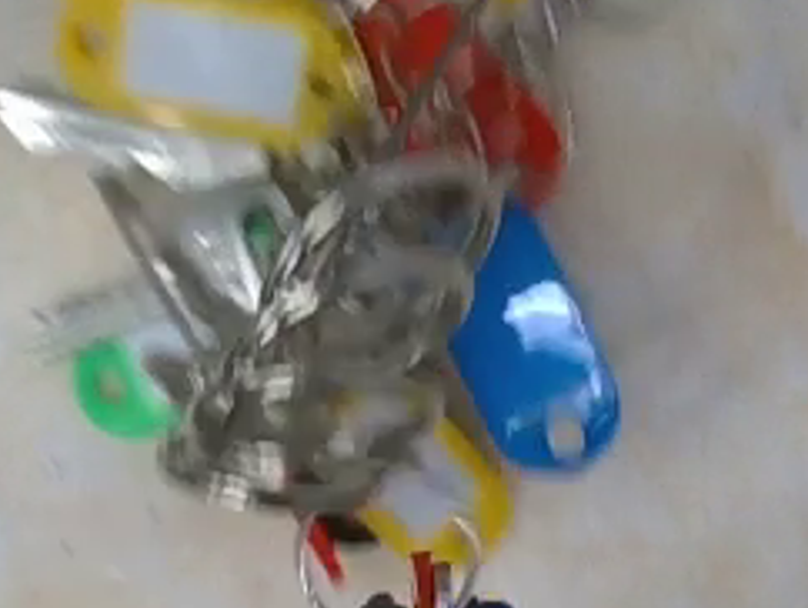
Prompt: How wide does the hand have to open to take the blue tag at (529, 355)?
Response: 2.2 centimetres

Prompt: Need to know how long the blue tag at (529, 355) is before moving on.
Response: 3.7 centimetres

